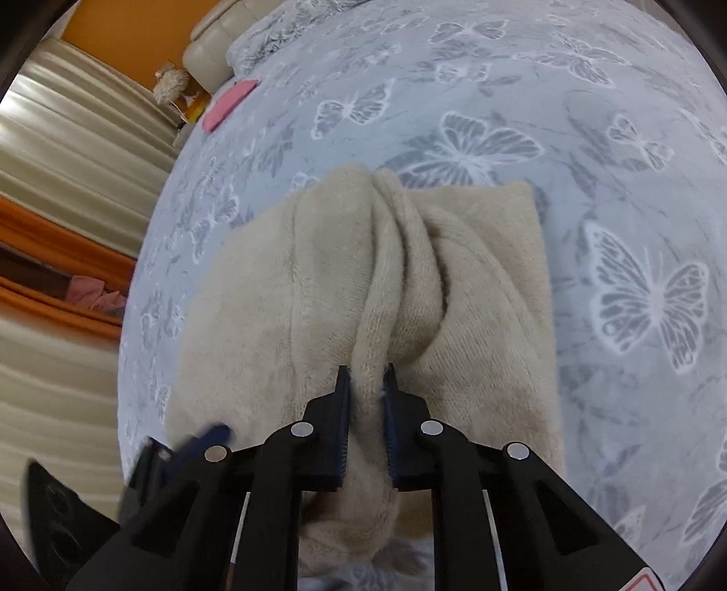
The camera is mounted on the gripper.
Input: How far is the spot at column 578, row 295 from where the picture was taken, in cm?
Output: About 13.2 centimeters.
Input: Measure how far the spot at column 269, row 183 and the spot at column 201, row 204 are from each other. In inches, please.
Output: It's about 9.2 inches.
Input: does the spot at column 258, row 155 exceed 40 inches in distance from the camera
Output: No.
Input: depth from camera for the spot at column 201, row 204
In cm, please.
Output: The camera is 46.2 centimeters from the spot at column 201, row 204.
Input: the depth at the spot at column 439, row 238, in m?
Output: Close to 0.146 meters.
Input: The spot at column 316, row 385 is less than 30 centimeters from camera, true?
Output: Yes.
